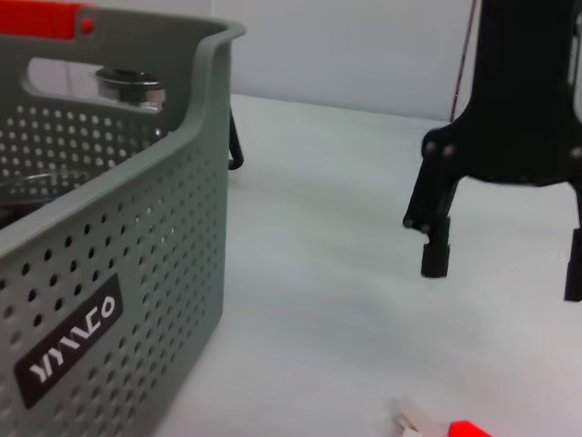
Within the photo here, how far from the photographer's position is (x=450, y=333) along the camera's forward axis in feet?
1.256

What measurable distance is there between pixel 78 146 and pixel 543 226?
1.344ft

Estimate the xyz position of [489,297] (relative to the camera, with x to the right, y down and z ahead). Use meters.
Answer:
(0.147, 0.059, 0.422)

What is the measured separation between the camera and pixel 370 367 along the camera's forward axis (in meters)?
0.350

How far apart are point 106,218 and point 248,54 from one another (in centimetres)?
70.8

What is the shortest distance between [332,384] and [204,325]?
84 mm

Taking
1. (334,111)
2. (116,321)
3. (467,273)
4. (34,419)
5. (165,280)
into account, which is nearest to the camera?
(34,419)

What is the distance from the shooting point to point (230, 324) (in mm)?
381

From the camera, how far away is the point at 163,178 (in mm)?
251

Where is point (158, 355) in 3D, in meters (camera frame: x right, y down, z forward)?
(-0.066, 0.068, 0.279)

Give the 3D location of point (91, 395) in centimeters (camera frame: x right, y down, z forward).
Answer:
(-8.0, 7.2, 22.8)

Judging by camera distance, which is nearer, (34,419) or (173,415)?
(34,419)

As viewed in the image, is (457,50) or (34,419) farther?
(457,50)

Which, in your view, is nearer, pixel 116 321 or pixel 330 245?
pixel 116 321

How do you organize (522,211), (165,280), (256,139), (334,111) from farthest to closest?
(334,111)
(256,139)
(522,211)
(165,280)

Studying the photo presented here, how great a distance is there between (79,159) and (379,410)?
0.266m

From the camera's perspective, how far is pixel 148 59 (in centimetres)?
35.5

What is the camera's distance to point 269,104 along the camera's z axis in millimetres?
854

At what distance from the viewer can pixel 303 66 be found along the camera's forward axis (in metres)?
0.859

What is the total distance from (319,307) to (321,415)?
10.0 cm

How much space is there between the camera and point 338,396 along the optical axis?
327mm

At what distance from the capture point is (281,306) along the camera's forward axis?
1.319 ft

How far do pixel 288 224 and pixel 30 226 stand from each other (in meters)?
0.346
